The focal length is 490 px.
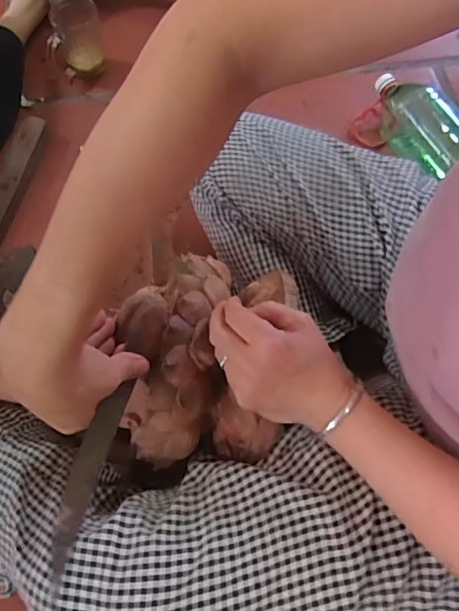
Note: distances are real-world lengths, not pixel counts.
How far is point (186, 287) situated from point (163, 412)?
0.111 metres

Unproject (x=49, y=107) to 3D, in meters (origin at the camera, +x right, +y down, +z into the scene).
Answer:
(-0.303, -0.333, 0.769)

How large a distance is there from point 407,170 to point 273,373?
0.304 meters

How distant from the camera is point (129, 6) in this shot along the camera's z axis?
2.889ft

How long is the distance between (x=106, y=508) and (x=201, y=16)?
397 millimetres

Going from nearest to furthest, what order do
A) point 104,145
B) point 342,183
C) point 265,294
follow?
point 104,145 < point 265,294 < point 342,183

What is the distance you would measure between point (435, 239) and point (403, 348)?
0.342 feet

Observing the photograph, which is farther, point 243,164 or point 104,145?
point 243,164

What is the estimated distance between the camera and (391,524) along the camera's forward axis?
1.290 ft

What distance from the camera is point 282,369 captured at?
0.375m

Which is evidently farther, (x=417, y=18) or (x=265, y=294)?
(x=265, y=294)

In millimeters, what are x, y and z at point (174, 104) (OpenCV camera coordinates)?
(-27, -101, 233)

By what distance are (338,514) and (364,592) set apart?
0.054 meters

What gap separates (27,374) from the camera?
0.906 feet

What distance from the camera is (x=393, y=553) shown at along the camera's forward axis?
388mm

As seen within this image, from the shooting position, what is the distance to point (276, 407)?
398 mm

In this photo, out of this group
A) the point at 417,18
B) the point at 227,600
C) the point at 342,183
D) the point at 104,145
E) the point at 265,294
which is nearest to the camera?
the point at 417,18

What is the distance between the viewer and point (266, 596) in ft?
1.196

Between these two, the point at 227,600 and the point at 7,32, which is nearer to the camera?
the point at 227,600

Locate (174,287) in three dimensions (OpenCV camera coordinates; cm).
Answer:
(-5.1, -1.7, 45.0)

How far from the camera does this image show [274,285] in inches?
19.31

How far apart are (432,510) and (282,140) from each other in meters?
0.399

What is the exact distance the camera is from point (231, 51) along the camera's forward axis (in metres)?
0.229
